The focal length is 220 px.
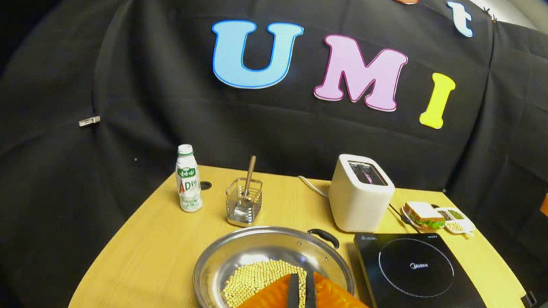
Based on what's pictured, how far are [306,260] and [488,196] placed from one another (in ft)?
4.04

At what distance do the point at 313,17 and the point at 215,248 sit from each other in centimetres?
89.5

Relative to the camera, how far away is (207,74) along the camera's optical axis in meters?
0.77

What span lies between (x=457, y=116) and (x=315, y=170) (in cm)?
79.6

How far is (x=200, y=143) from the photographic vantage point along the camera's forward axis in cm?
86.9

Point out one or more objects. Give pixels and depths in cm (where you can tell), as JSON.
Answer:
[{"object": "pot", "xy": [272, 252], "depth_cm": 40.5}, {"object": "black induction cooktop", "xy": [421, 273], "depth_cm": 30.1}, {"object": "wire basket", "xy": [243, 200]}, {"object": "sandwich", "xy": [425, 215], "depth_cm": 50.3}, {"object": "toaster", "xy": [360, 192], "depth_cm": 47.5}, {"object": "small white bottle", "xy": [188, 177], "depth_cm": 53.2}]

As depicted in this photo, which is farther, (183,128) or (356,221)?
(183,128)

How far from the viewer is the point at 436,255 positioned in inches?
13.56

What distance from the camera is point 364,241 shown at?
0.42 meters

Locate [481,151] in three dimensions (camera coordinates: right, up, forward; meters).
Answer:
(1.104, 0.056, 0.790)

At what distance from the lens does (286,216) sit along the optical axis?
60.1 centimetres

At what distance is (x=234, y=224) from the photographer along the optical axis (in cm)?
54.1

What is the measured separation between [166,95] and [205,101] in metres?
0.17

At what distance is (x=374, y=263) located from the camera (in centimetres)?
34.9

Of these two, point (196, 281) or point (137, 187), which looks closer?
point (196, 281)

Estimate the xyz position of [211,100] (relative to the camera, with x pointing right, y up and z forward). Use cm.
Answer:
(-24.5, 23.8, 81.0)

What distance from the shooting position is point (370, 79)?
0.77 metres

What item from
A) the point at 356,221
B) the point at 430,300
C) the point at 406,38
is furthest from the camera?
the point at 406,38
